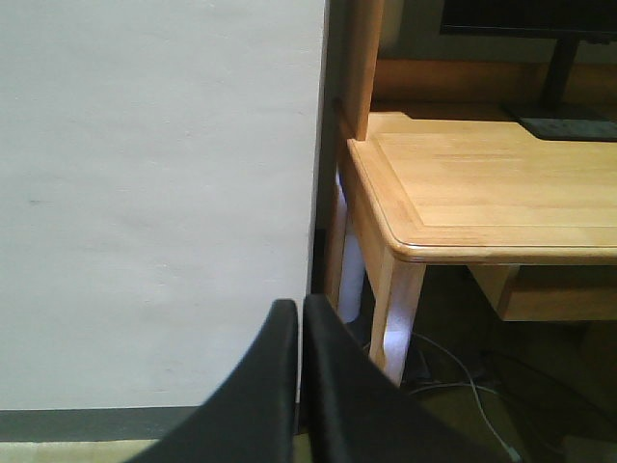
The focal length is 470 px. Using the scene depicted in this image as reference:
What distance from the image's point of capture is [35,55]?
0.65m

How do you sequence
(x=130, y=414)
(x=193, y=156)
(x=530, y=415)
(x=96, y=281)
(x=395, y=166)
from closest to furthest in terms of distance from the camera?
(x=395, y=166)
(x=193, y=156)
(x=96, y=281)
(x=130, y=414)
(x=530, y=415)

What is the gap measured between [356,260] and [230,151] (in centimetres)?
51.4

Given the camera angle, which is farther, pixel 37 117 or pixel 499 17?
pixel 499 17

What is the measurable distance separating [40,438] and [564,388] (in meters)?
1.27

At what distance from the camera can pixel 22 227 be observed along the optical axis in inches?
30.74

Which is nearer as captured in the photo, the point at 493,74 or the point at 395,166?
the point at 395,166

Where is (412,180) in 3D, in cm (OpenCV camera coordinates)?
(15.1, -4.2, 64.1)

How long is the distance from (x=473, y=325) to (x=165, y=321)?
97.3 centimetres

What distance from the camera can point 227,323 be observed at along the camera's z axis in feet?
2.99

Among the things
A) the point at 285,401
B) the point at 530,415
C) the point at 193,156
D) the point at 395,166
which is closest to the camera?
the point at 285,401

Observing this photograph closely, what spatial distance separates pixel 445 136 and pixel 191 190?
424 millimetres

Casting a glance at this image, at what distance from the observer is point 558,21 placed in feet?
2.47

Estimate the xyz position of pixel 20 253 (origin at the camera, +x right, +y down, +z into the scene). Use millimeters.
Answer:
(-464, 67, 805)

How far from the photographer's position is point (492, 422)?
117.8 centimetres

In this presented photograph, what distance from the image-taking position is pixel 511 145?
763 mm

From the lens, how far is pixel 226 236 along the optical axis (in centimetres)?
81.9

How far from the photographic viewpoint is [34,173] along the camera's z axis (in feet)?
2.42

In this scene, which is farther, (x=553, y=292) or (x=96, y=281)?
(x=96, y=281)

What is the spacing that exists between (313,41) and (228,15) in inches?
4.78

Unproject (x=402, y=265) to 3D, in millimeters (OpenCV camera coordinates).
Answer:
(117, 60, 540)

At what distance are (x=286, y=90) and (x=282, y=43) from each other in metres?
0.07

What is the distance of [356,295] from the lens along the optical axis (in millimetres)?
1275
